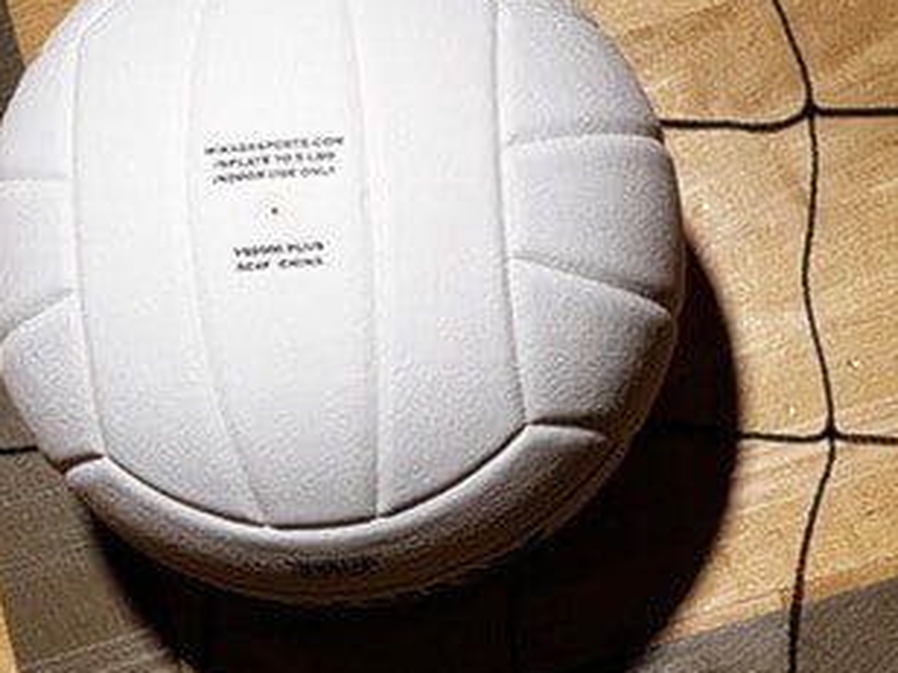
Input: I'd like the distance from the camera to the white volleyball at 330,252. Give it in cm. Just the number.
Output: 71.2
Input: Teleop here, how wide is the white volleyball at 330,252 so I can set the jaws (cm)? Just the number.
Output: 21.0
